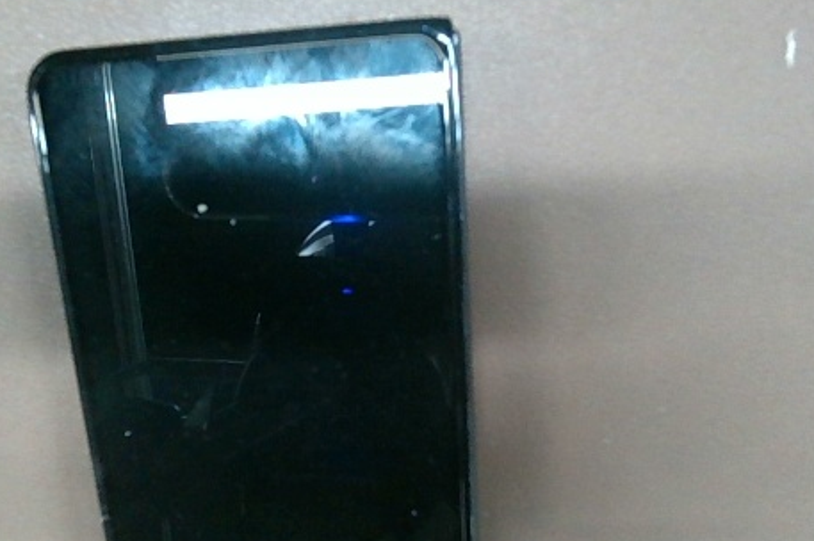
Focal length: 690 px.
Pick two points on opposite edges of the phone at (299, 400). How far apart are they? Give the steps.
Physical span: about 6.9 cm
Opposite edges: (84, 408), (467, 395)
Span in the image = sqrt((467 - 84)^2 + (408 - 395)^2) = 383 px
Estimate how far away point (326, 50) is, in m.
0.107
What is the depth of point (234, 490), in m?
0.126
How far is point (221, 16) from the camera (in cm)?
11.7
